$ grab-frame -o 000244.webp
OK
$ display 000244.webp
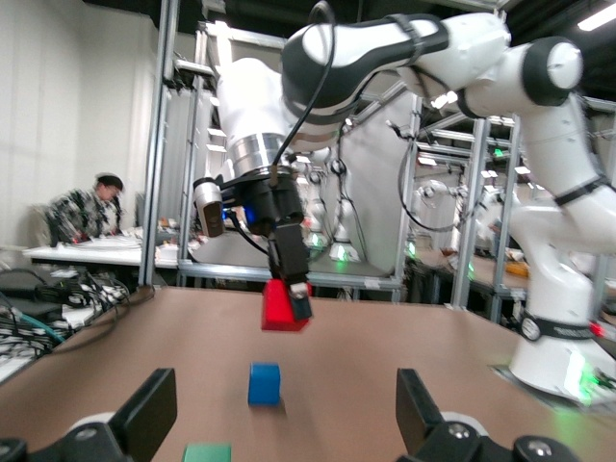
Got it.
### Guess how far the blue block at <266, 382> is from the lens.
Roughly 0.604 metres

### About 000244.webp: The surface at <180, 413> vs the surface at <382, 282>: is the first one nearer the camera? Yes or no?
Yes

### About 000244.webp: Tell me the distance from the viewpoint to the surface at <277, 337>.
Roughly 0.926 metres

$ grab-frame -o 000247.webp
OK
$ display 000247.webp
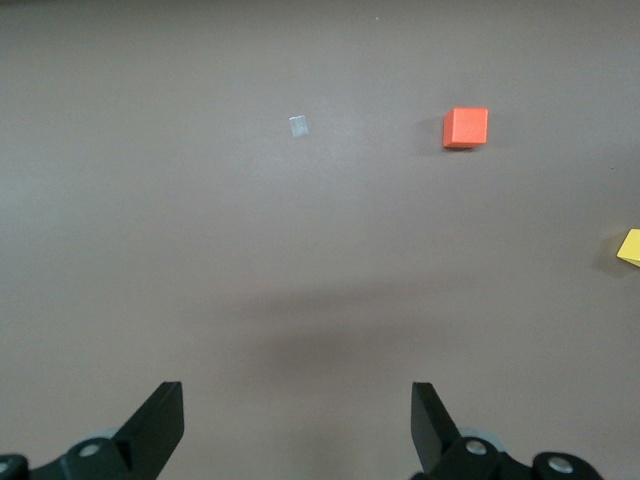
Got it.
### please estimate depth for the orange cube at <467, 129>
Roughly 0.541 metres

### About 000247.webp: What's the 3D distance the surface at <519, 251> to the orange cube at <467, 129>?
Roughly 0.216 metres

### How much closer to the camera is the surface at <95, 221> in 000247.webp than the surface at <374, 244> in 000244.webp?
1.882 metres

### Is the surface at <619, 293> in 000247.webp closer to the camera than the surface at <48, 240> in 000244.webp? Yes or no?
Yes

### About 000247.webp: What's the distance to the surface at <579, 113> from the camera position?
Roughly 0.583 metres

